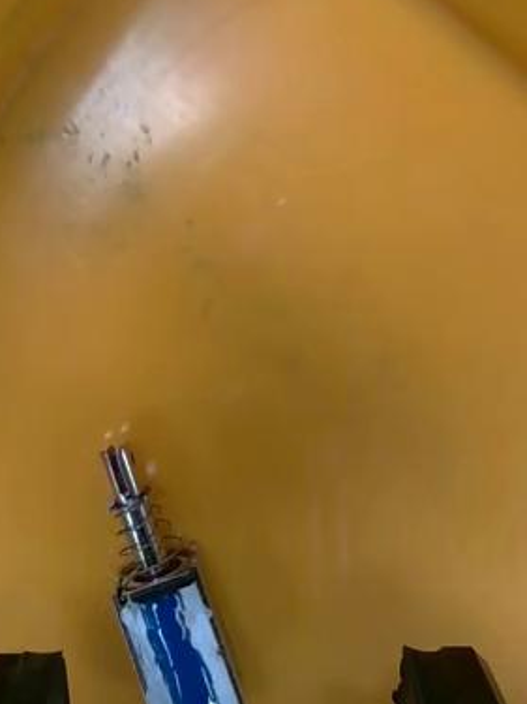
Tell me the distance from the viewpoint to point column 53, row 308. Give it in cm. about 13.2 cm
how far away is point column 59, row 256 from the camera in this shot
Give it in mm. about 131 mm
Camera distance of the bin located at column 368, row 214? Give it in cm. about 13.8 cm
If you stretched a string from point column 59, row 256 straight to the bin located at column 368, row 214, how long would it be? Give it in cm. about 5.8 cm
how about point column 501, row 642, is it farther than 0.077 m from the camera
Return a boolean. true
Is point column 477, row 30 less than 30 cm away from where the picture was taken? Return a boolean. true
